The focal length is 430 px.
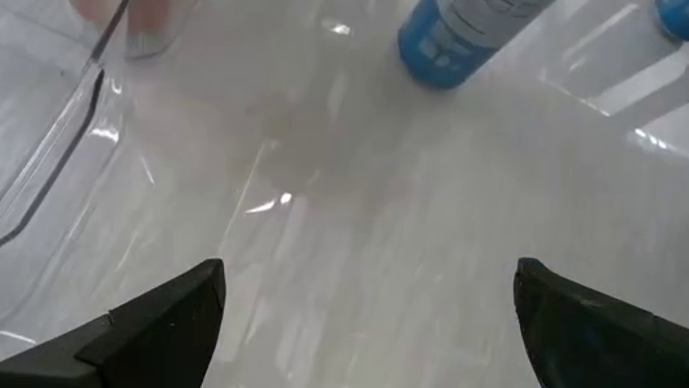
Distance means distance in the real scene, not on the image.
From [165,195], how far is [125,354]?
19.5 cm

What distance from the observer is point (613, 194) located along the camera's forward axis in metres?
0.379

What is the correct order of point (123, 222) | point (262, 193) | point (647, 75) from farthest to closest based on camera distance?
point (647, 75)
point (262, 193)
point (123, 222)

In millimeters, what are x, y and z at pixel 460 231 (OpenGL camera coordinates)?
(84, -27, -309)

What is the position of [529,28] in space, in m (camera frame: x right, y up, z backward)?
(0.174, 0.156, -0.407)

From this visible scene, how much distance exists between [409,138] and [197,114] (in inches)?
5.91

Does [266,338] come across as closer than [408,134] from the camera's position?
Yes

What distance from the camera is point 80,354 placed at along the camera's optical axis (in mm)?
58

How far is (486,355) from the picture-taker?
0.286 meters

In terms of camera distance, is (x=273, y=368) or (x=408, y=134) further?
(x=408, y=134)

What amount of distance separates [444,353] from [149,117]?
23.8 cm

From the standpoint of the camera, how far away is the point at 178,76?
267mm

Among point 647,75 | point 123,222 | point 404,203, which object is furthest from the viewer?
point 647,75

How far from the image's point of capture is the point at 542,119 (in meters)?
0.375

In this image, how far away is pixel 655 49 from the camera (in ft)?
1.556

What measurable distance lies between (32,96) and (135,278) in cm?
11.8

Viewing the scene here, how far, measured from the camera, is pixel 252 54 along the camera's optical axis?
0.954 ft

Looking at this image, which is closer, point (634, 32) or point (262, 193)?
point (262, 193)

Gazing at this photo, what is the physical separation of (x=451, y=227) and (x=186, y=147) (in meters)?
0.187

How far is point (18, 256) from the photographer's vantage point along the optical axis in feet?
0.677

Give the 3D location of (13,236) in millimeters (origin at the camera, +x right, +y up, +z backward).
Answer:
(-168, -22, -208)

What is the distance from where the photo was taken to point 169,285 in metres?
0.087

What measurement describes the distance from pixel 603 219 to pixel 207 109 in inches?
13.00
